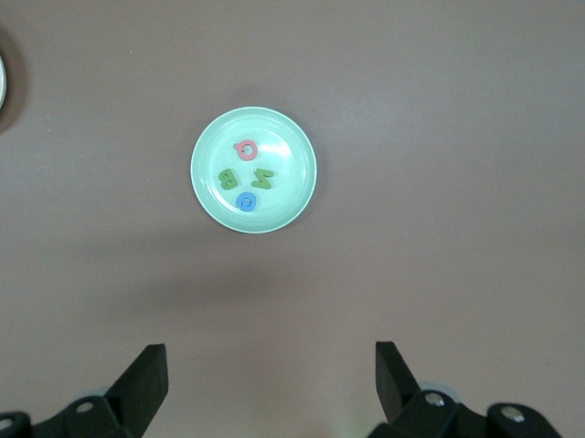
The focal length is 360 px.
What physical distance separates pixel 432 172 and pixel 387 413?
51.8 centimetres

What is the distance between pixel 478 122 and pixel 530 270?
0.274m

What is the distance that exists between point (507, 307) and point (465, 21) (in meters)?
0.488

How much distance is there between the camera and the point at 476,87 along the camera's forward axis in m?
0.567

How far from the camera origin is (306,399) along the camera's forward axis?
641mm

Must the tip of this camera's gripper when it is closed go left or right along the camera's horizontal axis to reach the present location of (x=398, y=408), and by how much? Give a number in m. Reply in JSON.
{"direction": "right", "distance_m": 0.045}

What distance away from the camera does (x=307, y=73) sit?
0.562 metres

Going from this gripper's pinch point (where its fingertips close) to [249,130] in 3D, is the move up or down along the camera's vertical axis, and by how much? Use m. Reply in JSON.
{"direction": "up", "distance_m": 0.205}

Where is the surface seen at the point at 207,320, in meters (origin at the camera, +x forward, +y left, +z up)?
(0.618, 0.151, -0.176)

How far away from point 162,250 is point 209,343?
7.27 inches

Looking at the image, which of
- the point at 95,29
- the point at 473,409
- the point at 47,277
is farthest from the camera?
the point at 473,409

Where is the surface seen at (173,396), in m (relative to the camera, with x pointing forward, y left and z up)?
(0.636, 0.220, -0.319)

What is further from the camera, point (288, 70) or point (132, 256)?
point (132, 256)

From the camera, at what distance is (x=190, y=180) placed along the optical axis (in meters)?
0.583

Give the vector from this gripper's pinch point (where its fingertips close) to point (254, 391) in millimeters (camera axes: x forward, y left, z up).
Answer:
(474, 62, -251)

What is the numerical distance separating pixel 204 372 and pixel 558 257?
0.656 meters

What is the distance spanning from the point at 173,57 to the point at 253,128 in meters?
0.168

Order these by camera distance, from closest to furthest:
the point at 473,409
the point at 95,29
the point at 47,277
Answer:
the point at 95,29, the point at 47,277, the point at 473,409

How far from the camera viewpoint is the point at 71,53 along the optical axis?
0.552 meters

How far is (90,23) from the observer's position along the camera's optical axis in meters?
0.546

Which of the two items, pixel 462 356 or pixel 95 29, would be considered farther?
pixel 462 356

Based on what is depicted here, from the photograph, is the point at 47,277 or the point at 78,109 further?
the point at 47,277

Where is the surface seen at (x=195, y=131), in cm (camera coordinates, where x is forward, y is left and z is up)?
(57.2, 16.1, 14.4)

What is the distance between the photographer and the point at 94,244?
0.596 m

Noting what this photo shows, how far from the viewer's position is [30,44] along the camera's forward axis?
1.801 feet

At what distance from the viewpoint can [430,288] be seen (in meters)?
0.615

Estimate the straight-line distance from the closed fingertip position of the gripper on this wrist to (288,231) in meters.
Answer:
0.436
